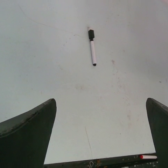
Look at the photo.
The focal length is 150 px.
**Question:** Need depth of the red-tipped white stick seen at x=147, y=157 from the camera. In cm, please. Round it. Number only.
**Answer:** 46

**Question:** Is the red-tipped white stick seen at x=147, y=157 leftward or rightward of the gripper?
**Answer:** right

